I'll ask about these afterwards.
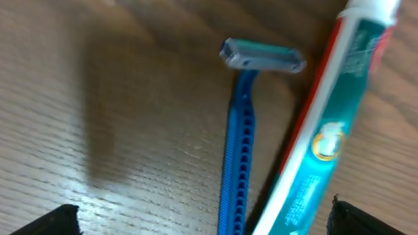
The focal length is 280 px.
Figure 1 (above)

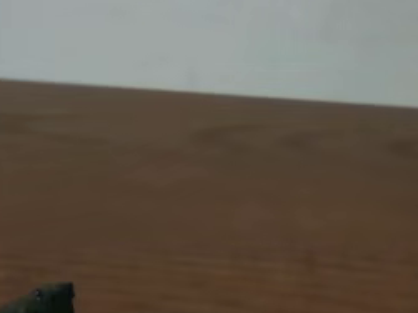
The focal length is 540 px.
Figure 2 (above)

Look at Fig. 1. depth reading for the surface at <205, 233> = 0.144 m
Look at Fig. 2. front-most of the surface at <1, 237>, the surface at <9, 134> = the surface at <1, 237>
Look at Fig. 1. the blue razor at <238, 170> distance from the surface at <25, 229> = 0.088 m
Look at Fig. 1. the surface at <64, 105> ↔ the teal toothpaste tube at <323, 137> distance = 0.117 m
